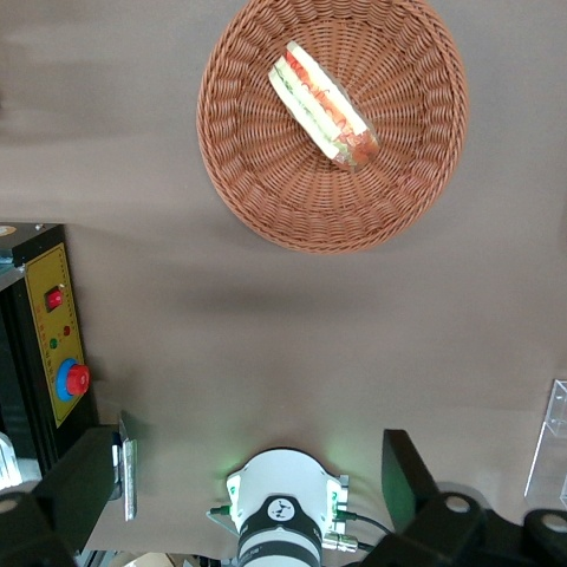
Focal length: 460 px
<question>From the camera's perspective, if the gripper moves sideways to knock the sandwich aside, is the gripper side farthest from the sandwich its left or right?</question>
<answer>left</answer>
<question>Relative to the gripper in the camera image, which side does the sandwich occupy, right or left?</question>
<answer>right</answer>
